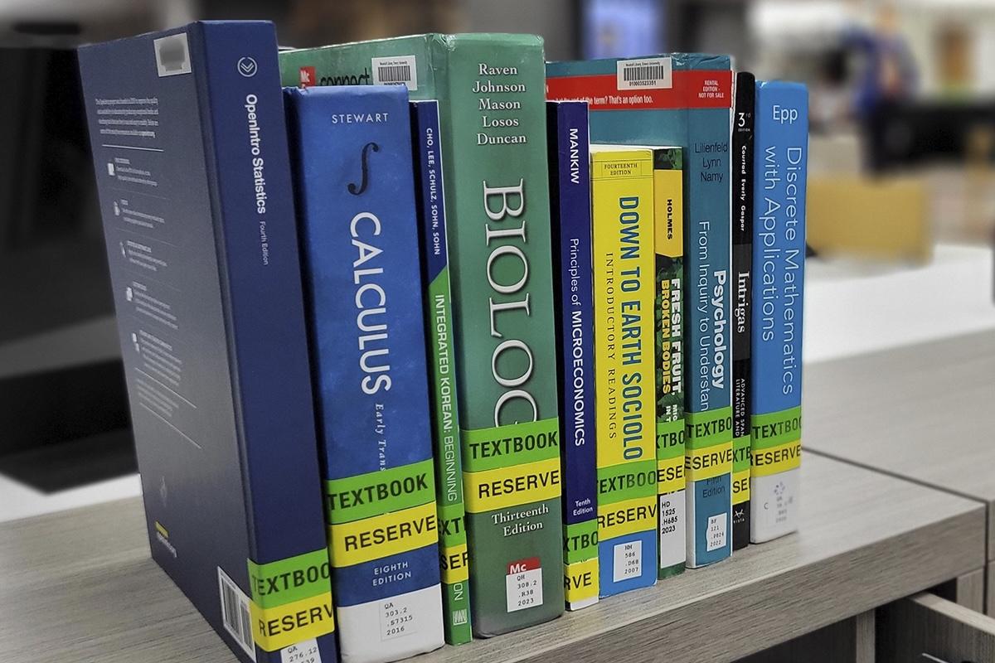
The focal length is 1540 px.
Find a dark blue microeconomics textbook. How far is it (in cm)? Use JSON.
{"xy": [574, 340], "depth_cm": 77.7}
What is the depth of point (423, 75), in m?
0.729
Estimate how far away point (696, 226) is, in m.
0.798
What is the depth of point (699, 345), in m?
0.816
